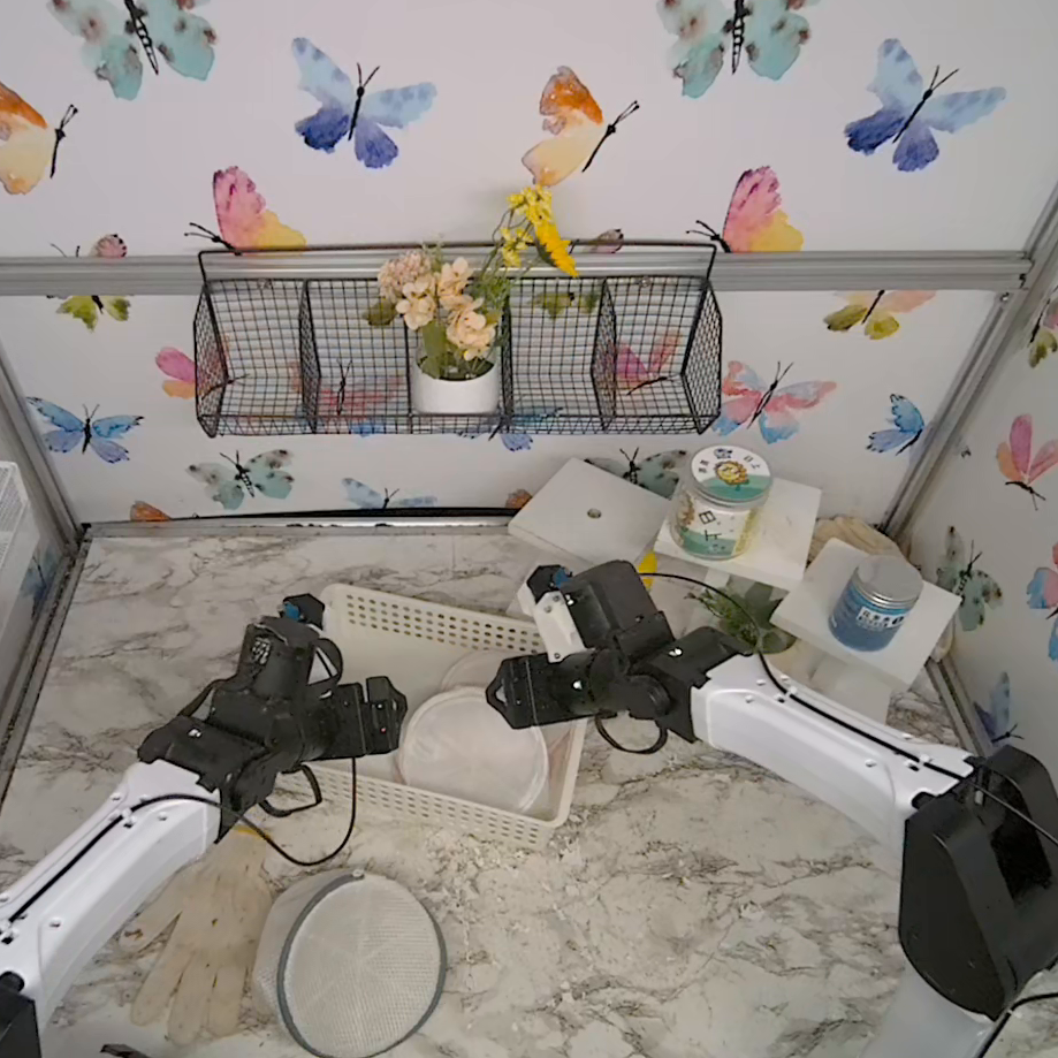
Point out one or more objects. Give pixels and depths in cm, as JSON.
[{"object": "white mesh laundry bag", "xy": [363, 966], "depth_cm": 80.8}, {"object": "green lidded glass jar", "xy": [717, 510], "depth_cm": 84.1}, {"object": "blue granule jar", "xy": [869, 608], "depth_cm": 85.9}, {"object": "white pot with flowers", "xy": [455, 306], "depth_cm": 82.4}]
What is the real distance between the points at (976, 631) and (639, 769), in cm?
49.1
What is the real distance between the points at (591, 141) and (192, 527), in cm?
74.1
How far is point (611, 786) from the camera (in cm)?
98.2
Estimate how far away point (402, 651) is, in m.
1.09
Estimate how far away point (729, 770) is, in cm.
99.5
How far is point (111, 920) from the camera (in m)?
0.50
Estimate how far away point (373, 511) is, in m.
1.27
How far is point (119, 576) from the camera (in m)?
1.18
